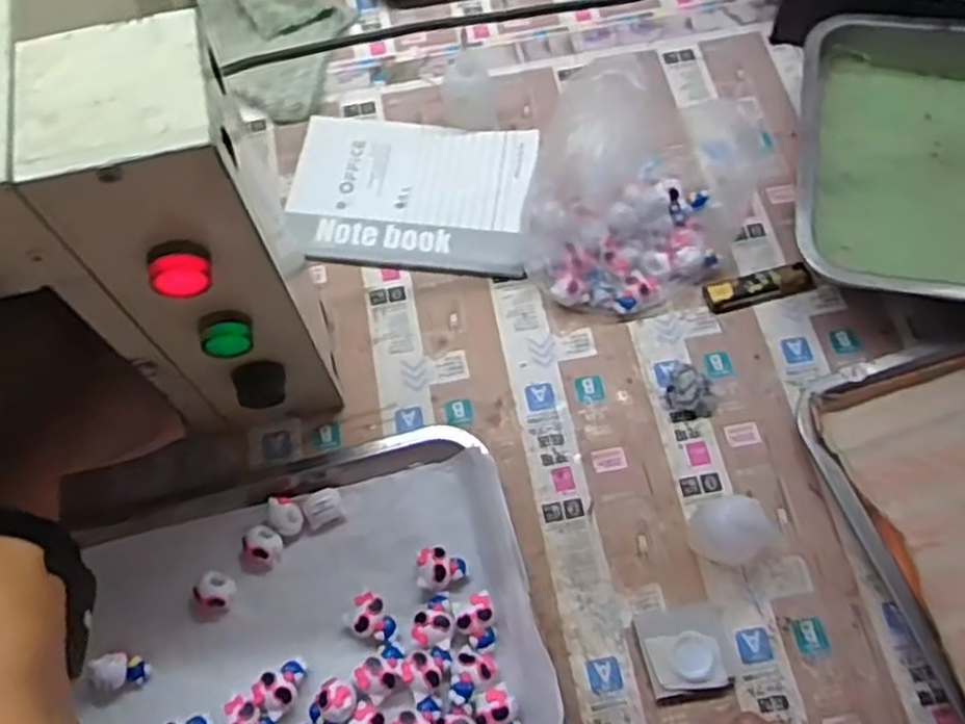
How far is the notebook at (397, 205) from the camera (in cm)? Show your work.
Edge pixels: (291, 184), (523, 204)
Physical size ≈ 19.0 cm
Size in pixels = √((523 - 291)² + (204 - 184)²) = 233 px
Focal length ≈ 800 px
Depth = focal length × physical size / size in pixels = 800 × 19.0 / 233 = 65.2 cm
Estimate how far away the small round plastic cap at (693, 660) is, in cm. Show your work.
Edge pixels: (693, 631), (693, 683)
Physical size ≈ 3.2 cm
Size in pixels = 683 - 631 = 52 px
Depth = focal length × physical size / size in pixels = 800 × 3.2 / 52 = 49.2 cm
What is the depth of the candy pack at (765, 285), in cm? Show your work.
Edge pixels: (705, 301), (812, 276)
Physical size ≈ 8.1 cm
Size in pixels = √((812 - 705)² + (301 - 276)²) = 110 px
Depth = focal length × physical size / size in pixels = 800 × 8.1 / 110 = 58.9 cm
